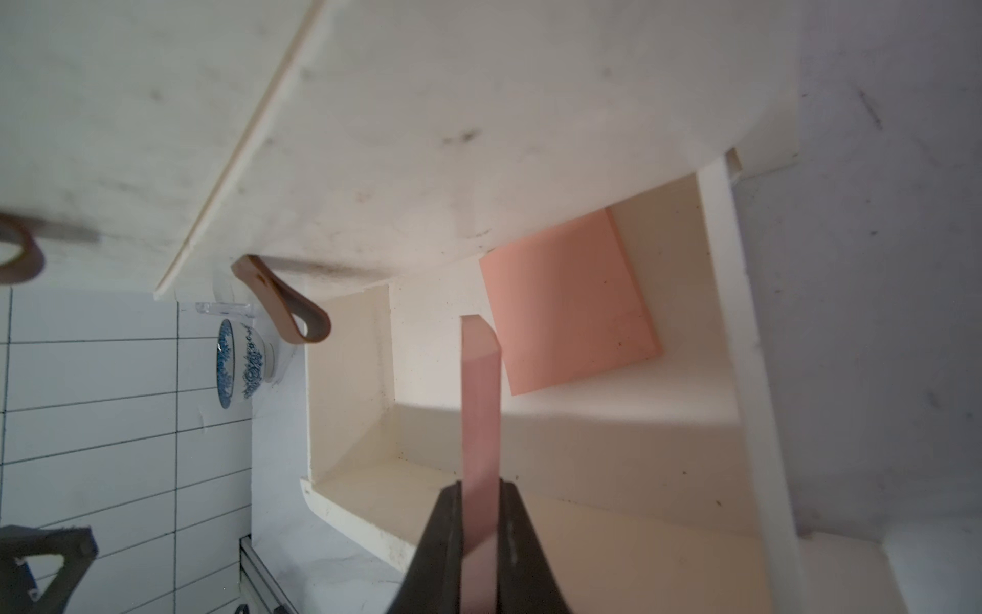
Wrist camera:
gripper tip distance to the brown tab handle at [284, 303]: 3 inches
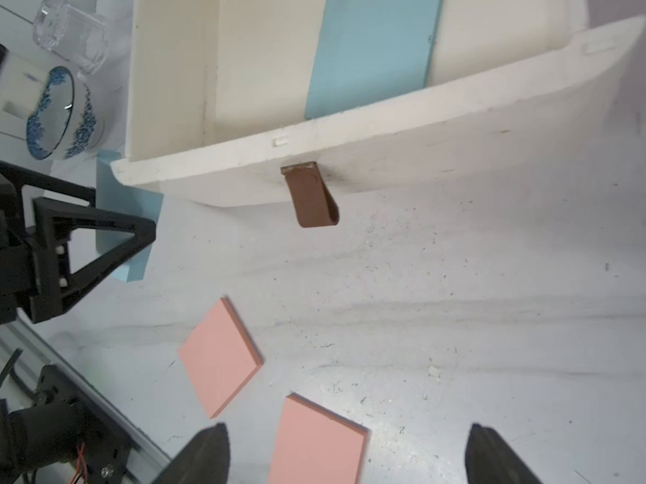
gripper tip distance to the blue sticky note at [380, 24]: 8 inches
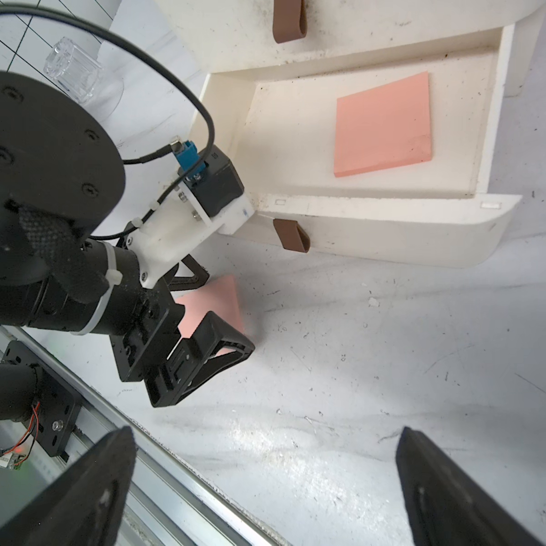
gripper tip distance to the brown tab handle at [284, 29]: 9 inches
